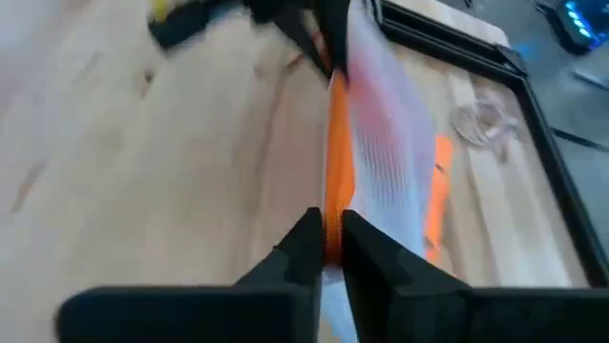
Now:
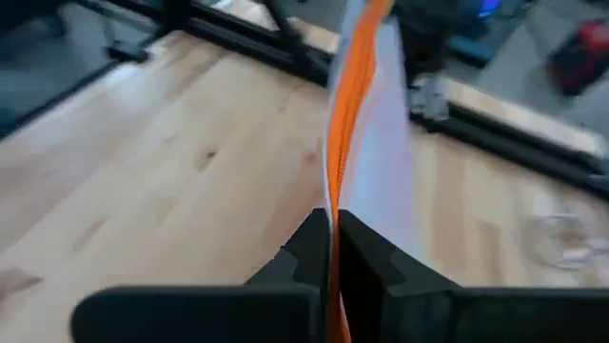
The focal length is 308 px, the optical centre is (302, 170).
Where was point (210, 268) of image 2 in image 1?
[185, 195]
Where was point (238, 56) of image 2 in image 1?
out of view
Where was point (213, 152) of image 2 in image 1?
[151, 76]
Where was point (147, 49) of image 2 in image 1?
out of view
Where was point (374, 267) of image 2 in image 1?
on the gripper
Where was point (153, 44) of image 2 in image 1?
out of view
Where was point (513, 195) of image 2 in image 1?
[443, 89]
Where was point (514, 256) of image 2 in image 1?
[447, 141]
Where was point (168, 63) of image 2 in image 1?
out of view
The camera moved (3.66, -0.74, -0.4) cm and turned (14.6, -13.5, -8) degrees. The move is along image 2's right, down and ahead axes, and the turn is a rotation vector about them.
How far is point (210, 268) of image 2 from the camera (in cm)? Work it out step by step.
Same point in image 1: (185, 195)
Lens distortion: small
Without the rotation = (185, 195) rotated by (-14.6, 13.5, 8) degrees = (251, 262)
Disparity in x = 251 - 210 = 41 px
Pixels from centre = 251 - 302 = -51 px
Depth = (focal length × move right - pixels from centre × move ahead) / disparity = (308 × 3.66 - (-51) × (-0.4)) / 41 = (1127.28 - 20.4) / 41 = 1106.88 / 41 = 27.0 cm
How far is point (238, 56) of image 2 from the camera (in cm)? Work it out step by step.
Same point in image 1: out of view, so can't triangulate
Estimated depth ≈ 48.2 cm
